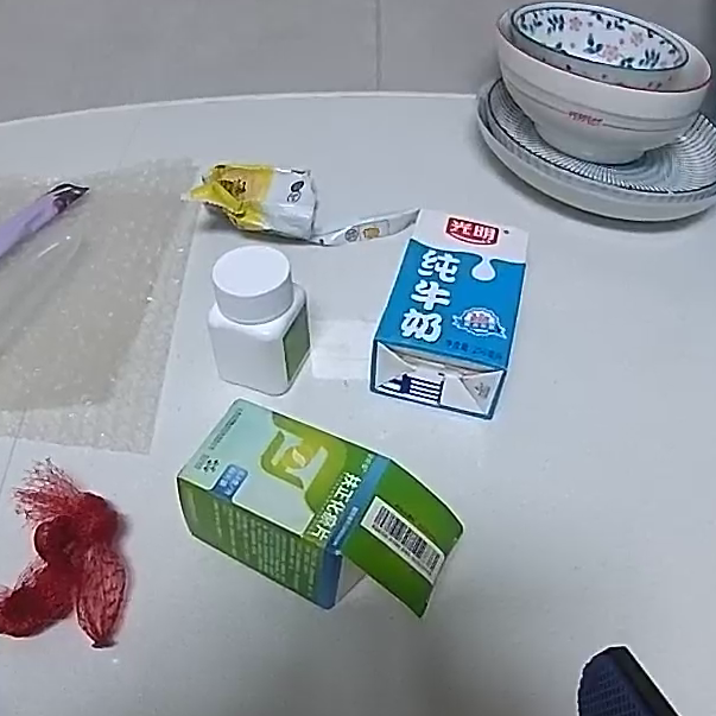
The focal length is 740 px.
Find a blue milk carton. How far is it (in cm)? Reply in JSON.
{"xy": [450, 312], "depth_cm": 33.7}
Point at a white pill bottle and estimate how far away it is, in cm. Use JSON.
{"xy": [258, 318], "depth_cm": 32.9}
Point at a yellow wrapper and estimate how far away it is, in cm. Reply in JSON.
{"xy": [264, 196], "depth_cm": 45.0}
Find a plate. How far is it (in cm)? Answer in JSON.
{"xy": [653, 192], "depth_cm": 38.6}
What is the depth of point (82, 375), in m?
0.386
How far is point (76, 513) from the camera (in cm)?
32.0
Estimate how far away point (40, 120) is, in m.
0.559
